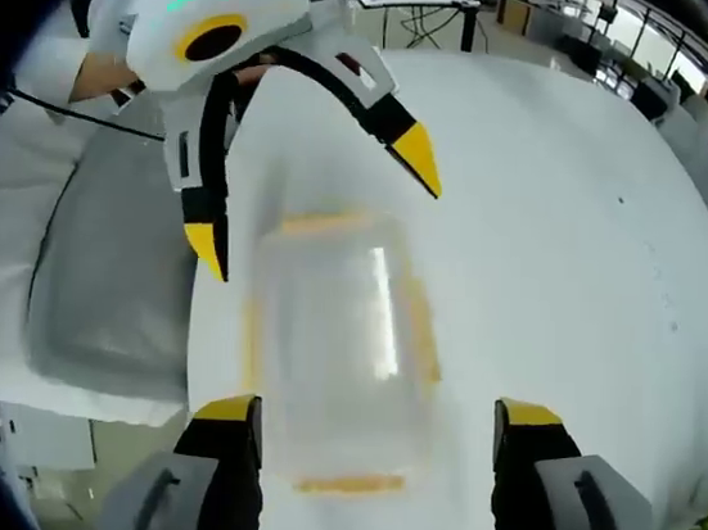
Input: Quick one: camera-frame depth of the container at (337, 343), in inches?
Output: 8.6
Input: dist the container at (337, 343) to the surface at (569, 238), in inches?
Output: 10.9
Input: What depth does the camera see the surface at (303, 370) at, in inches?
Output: 8.4
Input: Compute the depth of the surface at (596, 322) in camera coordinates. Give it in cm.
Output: 19.1
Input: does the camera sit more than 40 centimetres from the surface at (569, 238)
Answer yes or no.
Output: No.
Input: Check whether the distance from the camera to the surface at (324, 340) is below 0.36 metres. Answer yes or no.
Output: Yes.
